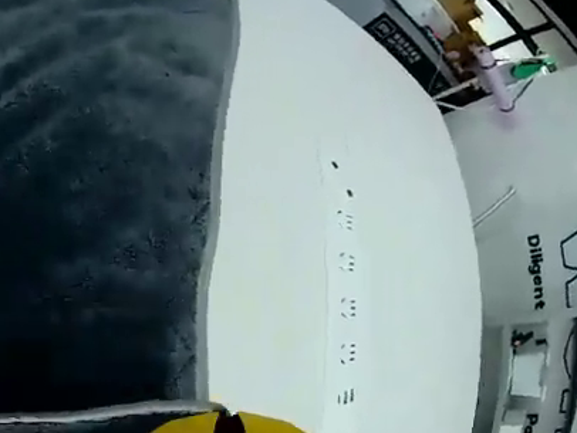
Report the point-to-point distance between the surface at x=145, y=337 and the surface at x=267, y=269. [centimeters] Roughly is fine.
10 cm
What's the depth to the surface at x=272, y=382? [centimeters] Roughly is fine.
19 cm
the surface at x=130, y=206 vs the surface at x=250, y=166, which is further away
the surface at x=250, y=166
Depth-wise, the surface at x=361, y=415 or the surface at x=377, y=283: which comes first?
the surface at x=361, y=415
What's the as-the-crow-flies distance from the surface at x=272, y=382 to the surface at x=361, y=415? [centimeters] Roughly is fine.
13 cm
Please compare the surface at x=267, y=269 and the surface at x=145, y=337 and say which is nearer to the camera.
the surface at x=145, y=337
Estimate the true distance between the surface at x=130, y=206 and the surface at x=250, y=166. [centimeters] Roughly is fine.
11 cm
